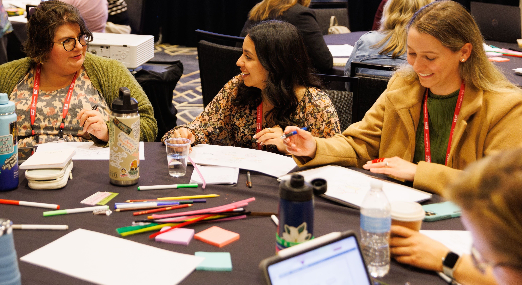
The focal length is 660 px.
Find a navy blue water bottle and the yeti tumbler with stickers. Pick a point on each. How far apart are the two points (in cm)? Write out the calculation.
Navy blue water bottle: pixel (295, 213), depth ≈ 130.6 cm
Yeti tumbler with stickers: pixel (124, 140), depth ≈ 170.5 cm
Gap across the image ≈ 44.5 cm
Depth gap = 170.5 − 130.6 = 39.9 cm
Distance = √(gap across the image² + depth gap²) = √(44.5² + 39.9²) = 59.8 cm
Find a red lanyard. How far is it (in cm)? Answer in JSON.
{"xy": [453, 124], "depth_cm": 196.9}
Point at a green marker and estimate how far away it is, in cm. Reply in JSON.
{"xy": [75, 210], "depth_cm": 160.5}
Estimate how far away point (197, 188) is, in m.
1.764
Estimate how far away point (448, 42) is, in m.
1.908
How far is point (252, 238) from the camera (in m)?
1.507
